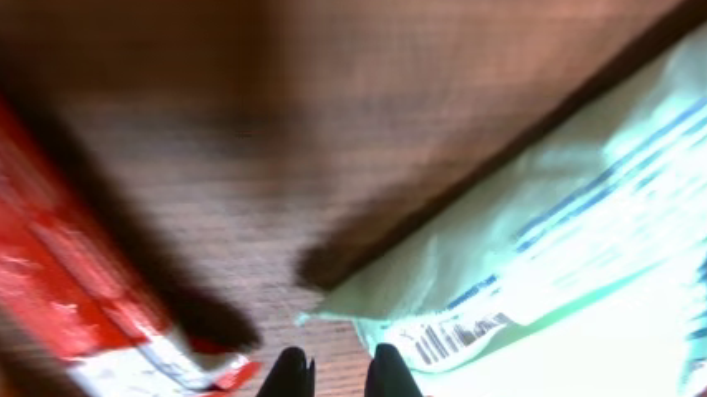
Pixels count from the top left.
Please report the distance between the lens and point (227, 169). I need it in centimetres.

Approximately 10.3 centimetres

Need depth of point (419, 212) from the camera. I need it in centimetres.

Approximately 11.7 centimetres

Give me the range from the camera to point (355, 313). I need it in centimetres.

Approximately 11.3 centimetres

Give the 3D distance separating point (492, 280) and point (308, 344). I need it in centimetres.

Approximately 5.1 centimetres

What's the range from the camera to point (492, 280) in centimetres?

Approximately 10.4 centimetres

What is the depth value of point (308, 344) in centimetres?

Approximately 13.1 centimetres

